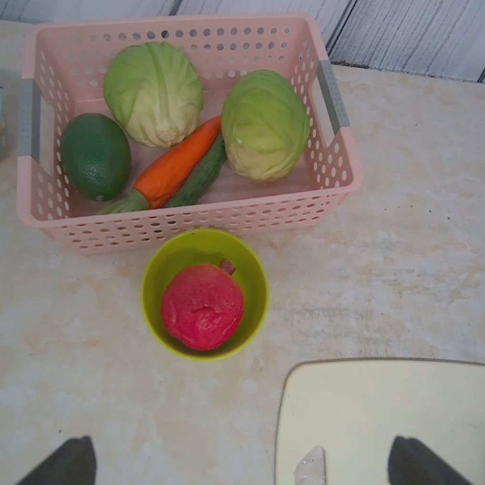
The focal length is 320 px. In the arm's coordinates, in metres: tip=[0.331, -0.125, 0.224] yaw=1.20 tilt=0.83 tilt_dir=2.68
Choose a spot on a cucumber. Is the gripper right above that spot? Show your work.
Cucumber: at (207, 170)
Where the gripper would land: (206, 406)
Offset right in the picture ≈ -0.005 m
Offset up in the picture ≈ 0.220 m
Picture right, in the arm's axes = (cos(yaw), sin(yaw)) = (cos(1.20), sin(1.20)) = (0.362, 0.932)
Picture up, in the arm's axes = (-sin(yaw), cos(yaw)) = (-0.932, 0.362)
Move = offset right × picture right + offset up × picture up = -0.005 × (0.362, 0.932) + 0.220 × (-0.932, 0.362) = (-0.207, 0.075) m
Goal = tip + move = (0.331, -0.125) + (-0.207, 0.075) = (0.124, -0.050) m
Distance to move = √((-0.207)² + 0.075²) = 0.220 m
Lined up (within 0.02 m)? 0.220 ≥ 0.02, so no
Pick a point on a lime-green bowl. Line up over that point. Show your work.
Lime-green bowl: at (198, 247)
Where the gripper would land: (206, 406)
Offset right in the picture ≈ -0.012 m
Offset up in the picture ≈ 0.131 m
Picture right, in the arm's axes = (cos(yaw), sin(yaw)) = (cos(1.20), sin(1.20)) = (0.362, 0.932)
Picture up, in the arm's axes = (-sin(yaw), cos(yaw)) = (-0.932, 0.362)
Move = offset right × picture right + offset up × picture up = -0.012 × (0.362, 0.932) + 0.131 × (-0.932, 0.362) = (-0.126, 0.036) m
Goal = tip + move = (0.331, -0.125) + (-0.126, 0.036) = (0.205, -0.089) m
Distance to move = √((-0.126)² + 0.036²) = 0.131 m
Lined up already (within 0.02 m)? 0.131 ≥ 0.02, so no
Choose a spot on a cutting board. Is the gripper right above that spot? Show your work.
Cutting board: at (352, 405)
Where the gripper would land: (206, 406)
Offset right in the picture ≈ 0.136 m
Offset up in the picture ≈ 0.000 m
Picture right, in the arm's axes = (cos(yaw), sin(yaw)) = (cos(1.20), sin(1.20)) = (0.362, 0.932)
Picture up, in the arm's axes = (-sin(yaw), cos(yaw)) = (-0.932, 0.362)
Move = offset right × picture right + offset up × picture up = 0.136 × (0.362, 0.932) + 0.000 × (-0.932, 0.362) = (0.049, 0.127) m
Goal = tip + move = (0.331, -0.125) + (0.049, 0.127) = (0.380, 0.002) m
Distance to move = √(0.049² + 0.127²) = 0.136 m
Lined up (within 0.02 m)? 0.136 ≥ 0.02, so no
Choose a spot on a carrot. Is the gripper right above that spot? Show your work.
Carrot: at (163, 177)
Where the gripper would land: (206, 406)
Offset right in the picture ≈ -0.050 m
Offset up in the picture ≈ 0.201 m
Picture right, in the arm's axes = (cos(yaw), sin(yaw)) = (cos(1.20), sin(1.20)) = (0.362, 0.932)
Picture up, in the arm's axes = (-sin(yaw), cos(yaw)) = (-0.932, 0.362)
Move = offset right × picture right + offset up × picture up = -0.050 × (0.362, 0.932) + 0.201 × (-0.932, 0.362) = (-0.205, 0.026) m
Goal = tip + move = (0.331, -0.125) + (-0.205, 0.026) = (0.126, -0.099) m
Distance to move = √((-0.205)² + 0.026²) = 0.207 m
Lined up (within 0.02 m)? 0.207 ≥ 0.02, so no
